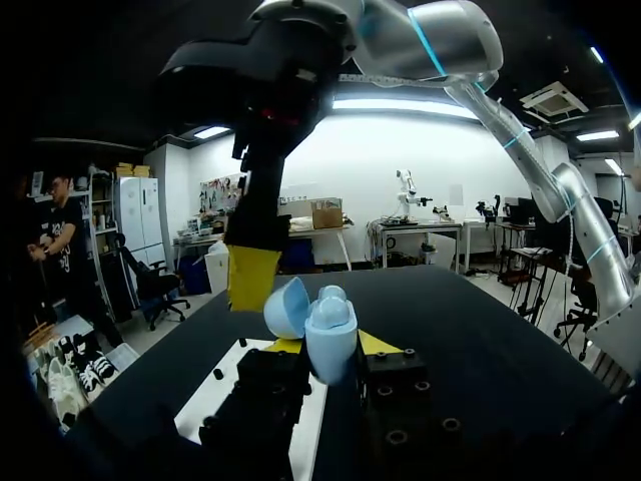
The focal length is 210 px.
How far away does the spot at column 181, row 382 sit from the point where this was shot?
19.3 centimeters

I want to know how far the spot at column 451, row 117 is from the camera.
259.1 centimeters

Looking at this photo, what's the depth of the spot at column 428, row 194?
283.1 centimeters

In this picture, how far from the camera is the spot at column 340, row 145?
286.5 centimeters

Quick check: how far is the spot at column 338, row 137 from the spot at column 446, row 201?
189.0 centimeters

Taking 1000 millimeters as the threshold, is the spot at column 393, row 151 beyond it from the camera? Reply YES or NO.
YES

